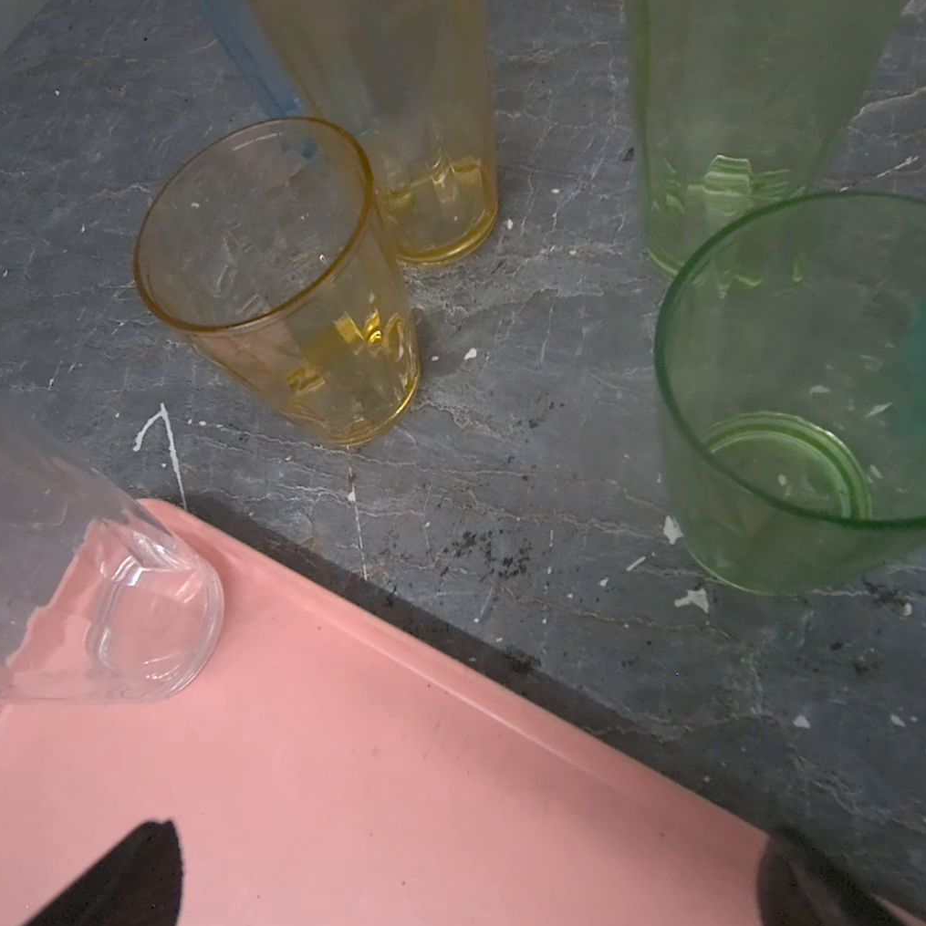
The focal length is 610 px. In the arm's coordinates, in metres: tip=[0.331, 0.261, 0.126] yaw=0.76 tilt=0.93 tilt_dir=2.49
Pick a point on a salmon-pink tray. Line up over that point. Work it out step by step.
Salmon-pink tray: pixel (453, 879)
Spot straight below the gripper: (536, 829)
Gap right in the image: about -0.027 m
Gap up in the image: about -0.013 m
Image right, in the arm's axes = (cos(yaw), sin(yaw)) = (cos(0.76), sin(0.76)) = (0.725, 0.689)
Image up, in the arm's axes = (-sin(yaw), cos(yaw)) = (-0.689, 0.725)
Move = gap right * image right + gap up * image up = -0.027 * (0.725, 0.689) + (-0.013) * (-0.689, 0.725) = (-0.011, -0.028) m
Goal = tip + move = (0.331, 0.261) + (-0.011, -0.028) = (0.320, 0.233) m
Distance to move = sqrt((-0.011)^2 + (-0.028)^2) = 0.030 m
Lined up before the move (within 0.02 m)? 0.030 >= 0.02, so no
